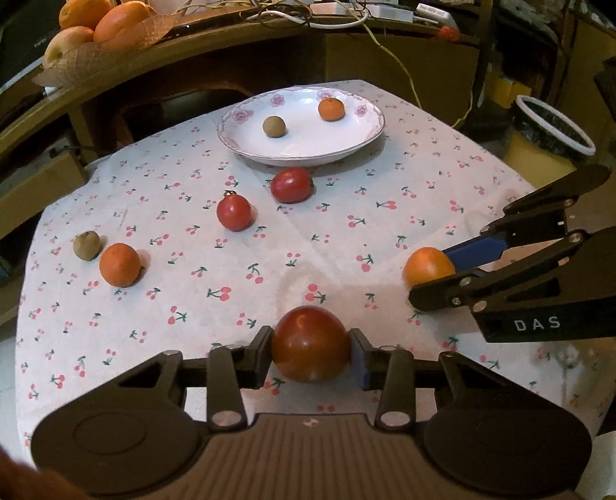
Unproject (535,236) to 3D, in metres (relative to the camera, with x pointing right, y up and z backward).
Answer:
(0.135, 0.018, -0.133)

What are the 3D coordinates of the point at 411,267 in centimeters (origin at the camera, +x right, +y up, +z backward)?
(6.4, -0.1, -17.4)

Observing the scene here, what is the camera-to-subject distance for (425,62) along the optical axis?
0.447 metres

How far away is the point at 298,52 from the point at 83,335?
55.8 centimetres

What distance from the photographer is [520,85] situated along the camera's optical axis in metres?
0.698

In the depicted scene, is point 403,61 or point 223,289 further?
point 403,61

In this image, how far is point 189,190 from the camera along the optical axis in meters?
0.263

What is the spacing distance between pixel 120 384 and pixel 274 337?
0.266 ft

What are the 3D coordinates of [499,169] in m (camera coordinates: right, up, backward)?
(0.223, 0.115, -0.271)

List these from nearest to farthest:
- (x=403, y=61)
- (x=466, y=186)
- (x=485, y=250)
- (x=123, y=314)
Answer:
1. (x=485, y=250)
2. (x=123, y=314)
3. (x=466, y=186)
4. (x=403, y=61)

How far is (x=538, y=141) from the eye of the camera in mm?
459

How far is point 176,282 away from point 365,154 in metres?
0.226

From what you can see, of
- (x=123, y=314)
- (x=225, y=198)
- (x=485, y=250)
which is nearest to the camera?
(x=485, y=250)

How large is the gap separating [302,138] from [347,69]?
0.823 feet

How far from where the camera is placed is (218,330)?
0.177 m

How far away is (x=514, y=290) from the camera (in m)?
0.095

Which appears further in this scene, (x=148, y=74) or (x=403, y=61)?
(x=403, y=61)

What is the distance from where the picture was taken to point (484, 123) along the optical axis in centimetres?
71.5

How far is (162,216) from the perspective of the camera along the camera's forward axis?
0.243m

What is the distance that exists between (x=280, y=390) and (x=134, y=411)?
0.360 feet

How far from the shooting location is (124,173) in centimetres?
29.6

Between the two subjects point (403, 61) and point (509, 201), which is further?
point (403, 61)

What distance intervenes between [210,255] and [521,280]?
20.6 cm
